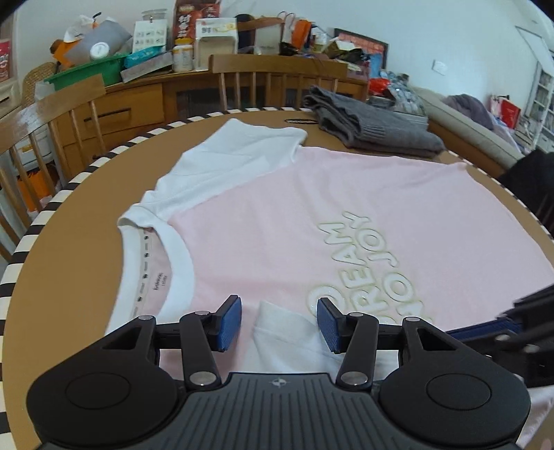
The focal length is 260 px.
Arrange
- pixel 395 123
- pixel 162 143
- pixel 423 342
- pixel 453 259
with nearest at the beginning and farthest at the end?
pixel 423 342
pixel 453 259
pixel 162 143
pixel 395 123

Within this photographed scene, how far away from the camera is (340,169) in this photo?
329 mm

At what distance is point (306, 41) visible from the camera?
0.854 metres

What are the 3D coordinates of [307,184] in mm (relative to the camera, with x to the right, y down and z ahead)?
(32, -64, 292)

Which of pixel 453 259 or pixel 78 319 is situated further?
pixel 453 259

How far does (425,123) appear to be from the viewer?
1.169 meters

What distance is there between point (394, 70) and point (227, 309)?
1.739m

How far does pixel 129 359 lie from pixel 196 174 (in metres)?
0.252

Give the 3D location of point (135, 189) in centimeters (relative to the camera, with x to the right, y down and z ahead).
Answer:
(-16.7, -5.8, 26.5)

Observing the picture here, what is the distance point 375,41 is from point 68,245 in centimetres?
161.3

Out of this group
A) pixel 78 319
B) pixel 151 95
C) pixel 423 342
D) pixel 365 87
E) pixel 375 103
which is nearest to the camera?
pixel 423 342

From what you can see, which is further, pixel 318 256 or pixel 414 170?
pixel 414 170

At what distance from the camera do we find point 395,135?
387 millimetres

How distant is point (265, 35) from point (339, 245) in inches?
33.86

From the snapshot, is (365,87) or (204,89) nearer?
(204,89)

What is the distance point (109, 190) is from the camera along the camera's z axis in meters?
0.261

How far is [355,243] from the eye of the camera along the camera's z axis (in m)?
0.227

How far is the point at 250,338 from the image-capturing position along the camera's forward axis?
15.4cm

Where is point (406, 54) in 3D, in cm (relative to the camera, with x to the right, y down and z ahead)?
(80.6, -118.0, 119.0)

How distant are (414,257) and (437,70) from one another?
1.939 metres

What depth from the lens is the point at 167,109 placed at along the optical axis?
72.1 cm

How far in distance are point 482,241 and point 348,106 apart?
0.339 m

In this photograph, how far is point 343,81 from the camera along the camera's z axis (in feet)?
2.765
